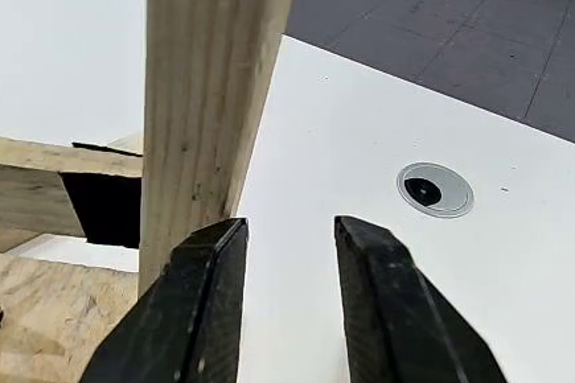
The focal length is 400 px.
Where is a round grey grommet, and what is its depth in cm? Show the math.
Location: (432, 190)
Edge pixels: (398, 190), (472, 190)
Apparent span = 472 − 398 = 74 px
Actual span ≈ 5.9 cm
Distance = focal length × actual span ÷ apparent span = 400 × 5.9 ÷ 74 = 31.9 cm
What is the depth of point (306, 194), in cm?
29.7
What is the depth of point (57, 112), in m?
0.335
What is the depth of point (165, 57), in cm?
7.8
